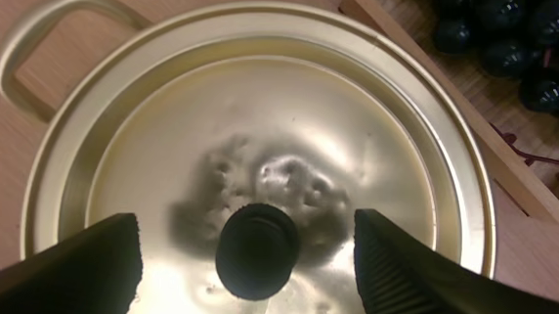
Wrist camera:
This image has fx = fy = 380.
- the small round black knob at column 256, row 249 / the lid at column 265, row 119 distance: 0.05 m
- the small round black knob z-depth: 0.11 m
